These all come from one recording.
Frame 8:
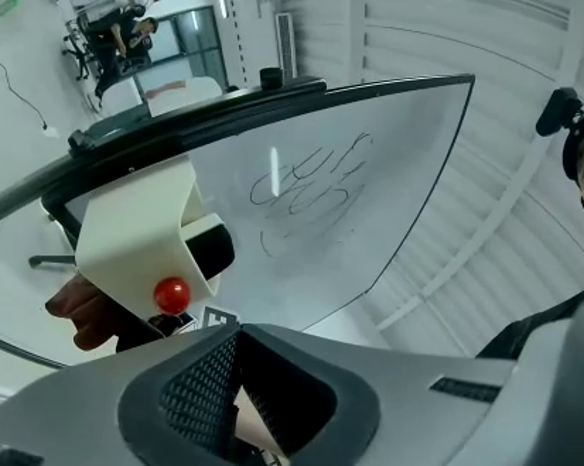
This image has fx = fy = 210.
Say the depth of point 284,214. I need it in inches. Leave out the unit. 13.7
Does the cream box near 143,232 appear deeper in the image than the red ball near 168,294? Nope
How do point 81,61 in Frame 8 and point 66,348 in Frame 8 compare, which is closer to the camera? point 66,348 in Frame 8
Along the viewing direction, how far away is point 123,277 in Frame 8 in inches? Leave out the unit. 5.2
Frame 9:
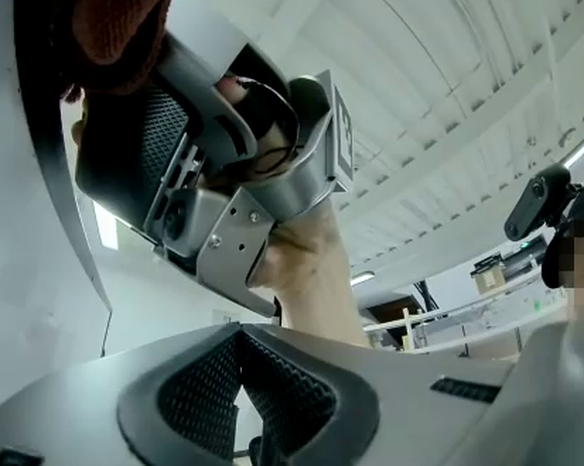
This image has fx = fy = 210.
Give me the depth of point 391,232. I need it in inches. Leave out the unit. 108.3
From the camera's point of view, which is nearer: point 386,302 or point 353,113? point 353,113
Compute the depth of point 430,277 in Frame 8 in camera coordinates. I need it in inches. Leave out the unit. 90.7
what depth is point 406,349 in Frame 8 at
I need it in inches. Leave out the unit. 126.0
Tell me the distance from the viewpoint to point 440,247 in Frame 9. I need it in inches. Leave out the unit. 118.7
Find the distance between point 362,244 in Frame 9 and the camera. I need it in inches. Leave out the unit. 116.3
